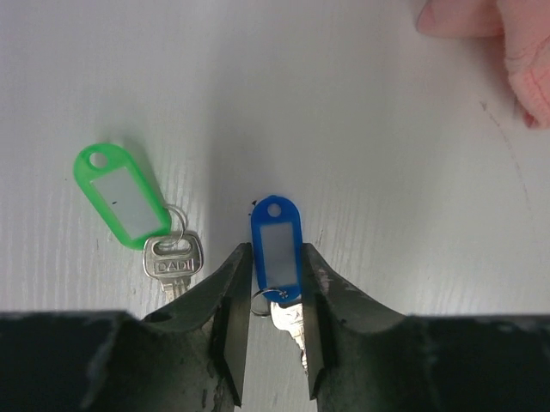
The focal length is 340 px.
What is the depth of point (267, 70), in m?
0.14
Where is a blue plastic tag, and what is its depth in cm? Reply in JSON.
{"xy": [276, 216], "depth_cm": 14.7}
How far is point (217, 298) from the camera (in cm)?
8.5
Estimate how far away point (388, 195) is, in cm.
15.4
